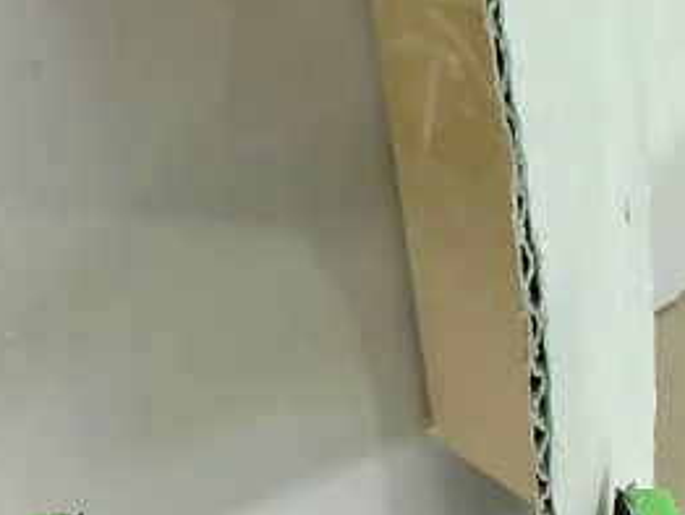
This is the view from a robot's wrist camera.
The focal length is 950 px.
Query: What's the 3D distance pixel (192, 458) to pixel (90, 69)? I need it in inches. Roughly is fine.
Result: Approx. 5 in.
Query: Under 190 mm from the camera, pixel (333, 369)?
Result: No.
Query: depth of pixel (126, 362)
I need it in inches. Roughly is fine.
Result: Approx. 11 in.
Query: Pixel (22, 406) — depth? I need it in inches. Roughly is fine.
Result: Approx. 10 in.
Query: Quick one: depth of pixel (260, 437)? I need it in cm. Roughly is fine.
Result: Approx. 30 cm.
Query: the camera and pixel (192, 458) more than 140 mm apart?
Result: Yes.
